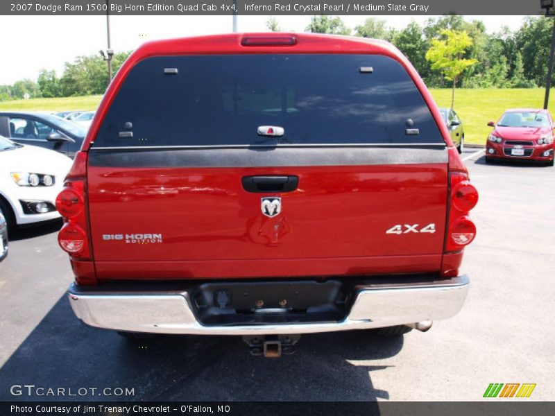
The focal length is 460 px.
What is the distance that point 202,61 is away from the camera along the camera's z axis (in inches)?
103

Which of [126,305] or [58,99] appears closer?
[126,305]

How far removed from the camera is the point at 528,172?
39.6 ft

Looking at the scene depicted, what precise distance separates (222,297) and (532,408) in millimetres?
1965

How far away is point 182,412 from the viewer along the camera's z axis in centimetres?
273

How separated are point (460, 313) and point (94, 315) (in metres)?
3.05

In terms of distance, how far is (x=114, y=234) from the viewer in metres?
2.43

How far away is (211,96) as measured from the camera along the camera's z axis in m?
2.59

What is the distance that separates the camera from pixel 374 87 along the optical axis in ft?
8.60

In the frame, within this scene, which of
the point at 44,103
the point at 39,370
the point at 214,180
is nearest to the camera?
the point at 214,180

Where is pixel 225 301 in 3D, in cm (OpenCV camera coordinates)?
(-29, 52, 258)

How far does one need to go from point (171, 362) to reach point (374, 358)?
1443 millimetres

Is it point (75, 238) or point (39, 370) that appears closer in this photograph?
point (75, 238)

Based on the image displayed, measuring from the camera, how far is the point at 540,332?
145 inches

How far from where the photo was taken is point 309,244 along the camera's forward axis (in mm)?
2479

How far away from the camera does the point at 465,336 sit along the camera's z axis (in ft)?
11.9

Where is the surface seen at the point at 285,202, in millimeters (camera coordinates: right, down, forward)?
(42, -31, 2410)

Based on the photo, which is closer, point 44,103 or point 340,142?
point 340,142

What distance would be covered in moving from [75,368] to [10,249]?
3.44m

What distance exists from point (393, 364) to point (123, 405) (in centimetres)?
180

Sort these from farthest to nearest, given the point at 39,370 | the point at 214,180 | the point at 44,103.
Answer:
the point at 44,103 → the point at 39,370 → the point at 214,180

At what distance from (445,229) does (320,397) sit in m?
1.29

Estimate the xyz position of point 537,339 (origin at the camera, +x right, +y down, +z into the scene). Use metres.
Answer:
(2.01, 1.02, 3.58)
